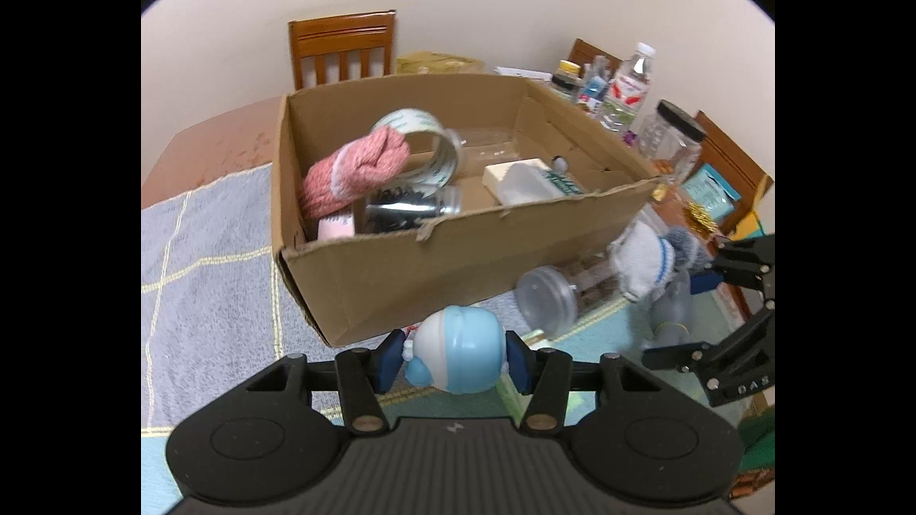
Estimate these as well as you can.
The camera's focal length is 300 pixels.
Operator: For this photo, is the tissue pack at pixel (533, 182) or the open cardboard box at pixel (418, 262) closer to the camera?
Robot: open cardboard box
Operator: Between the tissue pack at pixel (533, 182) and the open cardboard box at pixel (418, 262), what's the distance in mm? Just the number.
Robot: 148
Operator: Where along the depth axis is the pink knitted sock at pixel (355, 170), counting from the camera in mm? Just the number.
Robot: 169
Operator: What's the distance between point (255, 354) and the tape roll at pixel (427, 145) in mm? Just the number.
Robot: 285
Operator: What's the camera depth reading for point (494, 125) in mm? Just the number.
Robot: 349
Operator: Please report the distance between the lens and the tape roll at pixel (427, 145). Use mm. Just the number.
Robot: 331
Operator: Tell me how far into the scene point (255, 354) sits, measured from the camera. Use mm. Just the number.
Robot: 171
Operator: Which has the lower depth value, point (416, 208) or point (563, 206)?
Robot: point (563, 206)
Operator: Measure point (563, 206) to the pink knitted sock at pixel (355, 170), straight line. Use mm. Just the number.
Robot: 125
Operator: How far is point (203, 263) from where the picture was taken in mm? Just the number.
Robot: 203
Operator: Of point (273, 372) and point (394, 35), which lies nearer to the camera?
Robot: point (273, 372)
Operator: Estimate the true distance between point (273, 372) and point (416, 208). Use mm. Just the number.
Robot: 160
